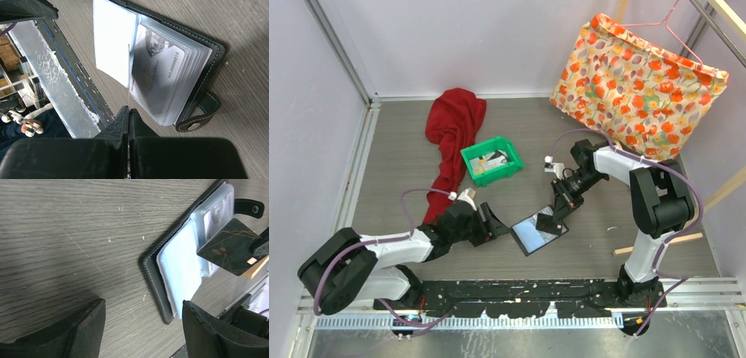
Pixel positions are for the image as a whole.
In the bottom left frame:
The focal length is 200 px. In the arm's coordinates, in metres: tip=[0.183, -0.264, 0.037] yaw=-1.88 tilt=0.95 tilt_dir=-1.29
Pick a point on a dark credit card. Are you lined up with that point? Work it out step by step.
Dark credit card: at (227, 250)
Spot straight below the gripper: (120, 293)
Error right in the picture ≈ 0.128 m
Error up in the picture ≈ 0.017 m
Picture right, in the arm's axes = (cos(yaw), sin(yaw)) = (cos(-1.88), sin(-1.88)) = (-0.304, -0.953)
Picture up, in the arm's axes = (-sin(yaw), cos(yaw)) = (0.953, -0.304)
Move = error right * picture right + error up * picture up = 0.128 * (-0.304, -0.953) + 0.017 * (0.953, -0.304) = (-0.023, -0.127) m
New position = tip + move = (0.183, -0.264) + (-0.023, -0.127) = (0.160, -0.391) m
Length of the move = sqrt((-0.023)^2 + (-0.127)^2) = 0.129 m
Lined up (within 0.02 m)? 0.129 >= 0.02, so no
